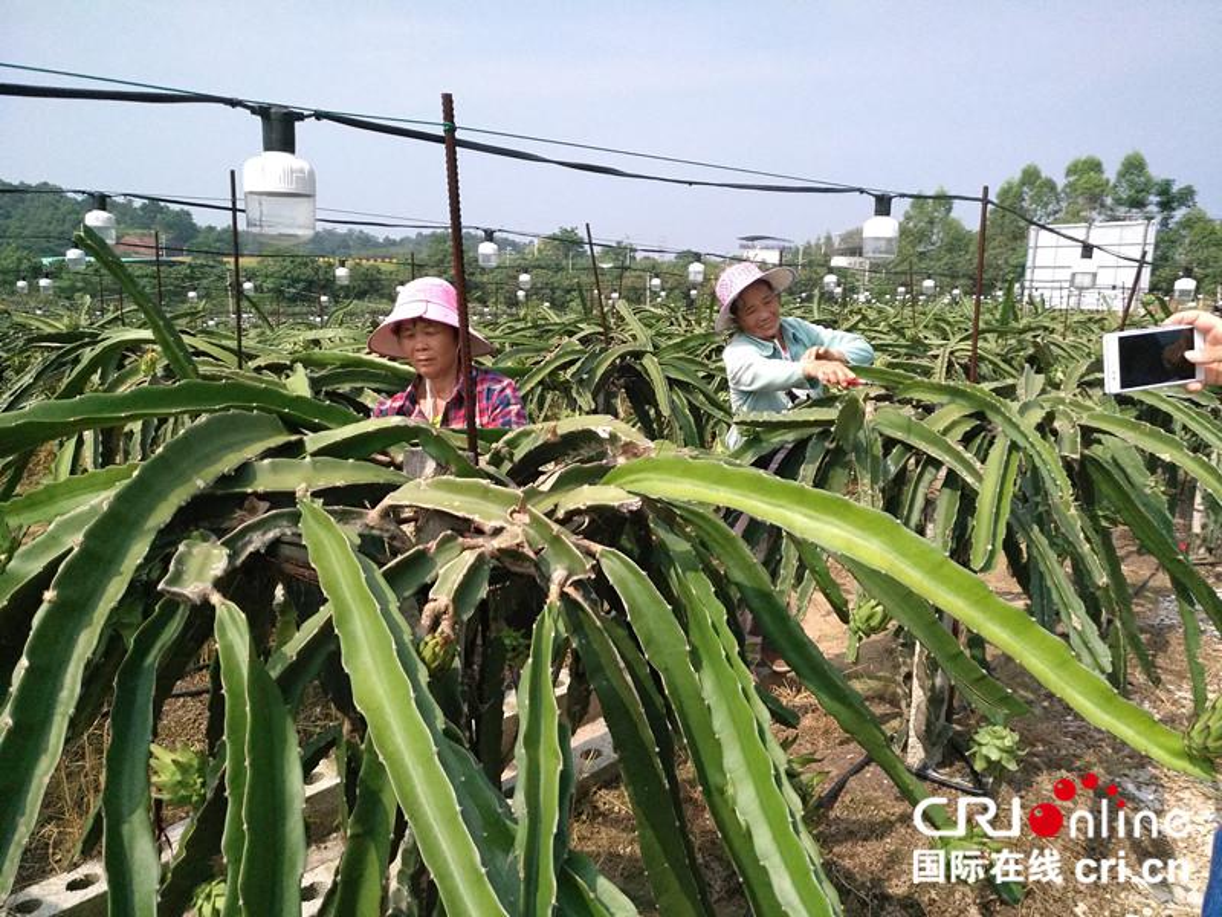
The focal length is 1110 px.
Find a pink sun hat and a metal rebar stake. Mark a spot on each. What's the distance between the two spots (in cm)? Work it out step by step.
Pink sun hat: at (425, 307), depth ≈ 332.1 cm
Metal rebar stake: at (459, 275), depth ≈ 229.2 cm
Gap across the image ≈ 25.1 cm
Depth gap = 332.1 − 229.2 = 102.9 cm
Straight-line distance = √(gap across the image² + depth gap²) = √(25.1² + 102.9²) = 105.9 cm
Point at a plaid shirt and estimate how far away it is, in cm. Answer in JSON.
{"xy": [455, 410], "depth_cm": 335.8}
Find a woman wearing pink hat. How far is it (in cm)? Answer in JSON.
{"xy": [778, 346], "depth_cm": 409.5}
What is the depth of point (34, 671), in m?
1.760
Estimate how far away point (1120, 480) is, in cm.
307.6
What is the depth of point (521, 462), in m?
2.292
